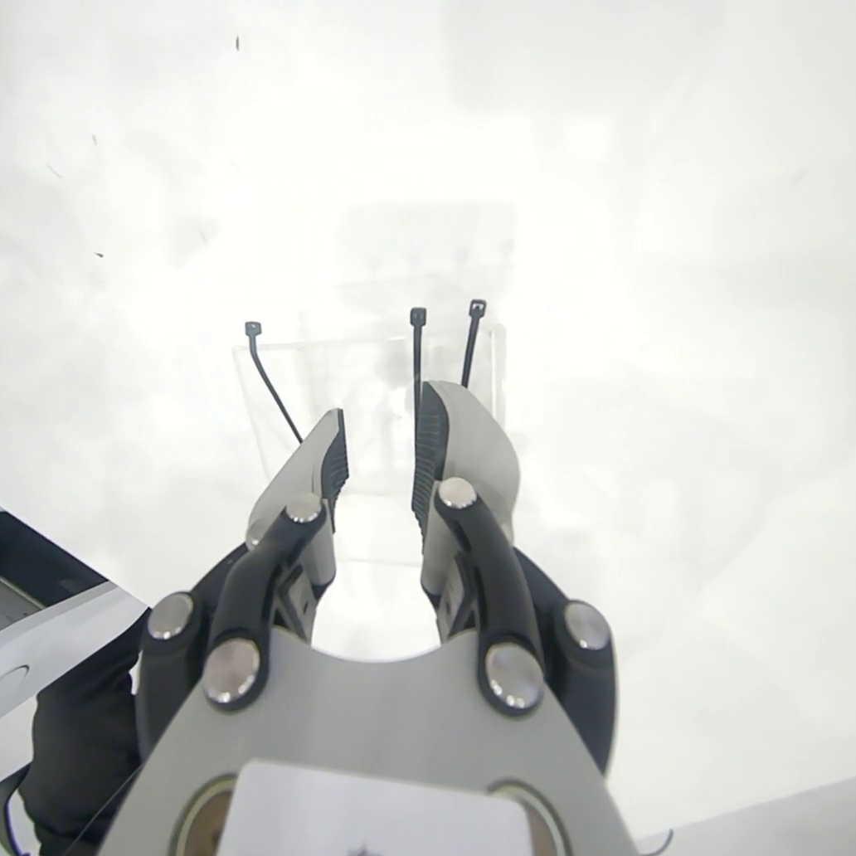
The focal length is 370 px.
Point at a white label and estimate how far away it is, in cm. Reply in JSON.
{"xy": [294, 819], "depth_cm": 4.4}
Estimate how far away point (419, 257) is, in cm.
14.3
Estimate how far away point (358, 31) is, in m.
0.123
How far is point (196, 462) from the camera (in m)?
0.211
